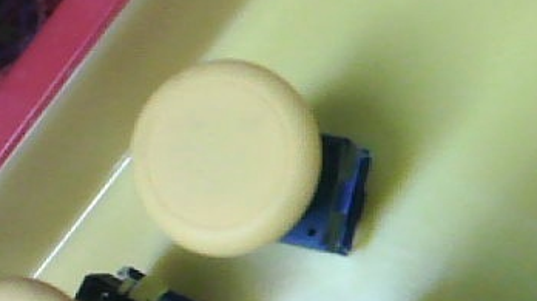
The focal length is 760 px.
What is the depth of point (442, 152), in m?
0.222
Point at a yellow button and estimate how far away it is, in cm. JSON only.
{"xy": [226, 141], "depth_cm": 15.2}
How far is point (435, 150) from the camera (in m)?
0.222
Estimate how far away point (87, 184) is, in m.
0.233
